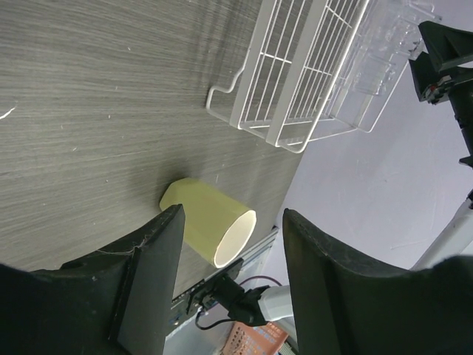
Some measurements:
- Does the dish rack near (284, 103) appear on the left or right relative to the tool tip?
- Right
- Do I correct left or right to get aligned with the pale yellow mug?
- Left
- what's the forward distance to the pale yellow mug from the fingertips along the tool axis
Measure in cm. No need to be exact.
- Roughly 9 cm
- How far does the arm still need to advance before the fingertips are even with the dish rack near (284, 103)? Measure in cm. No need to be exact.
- Roughly 17 cm
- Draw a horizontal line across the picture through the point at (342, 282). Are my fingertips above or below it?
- Above
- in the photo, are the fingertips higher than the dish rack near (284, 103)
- No
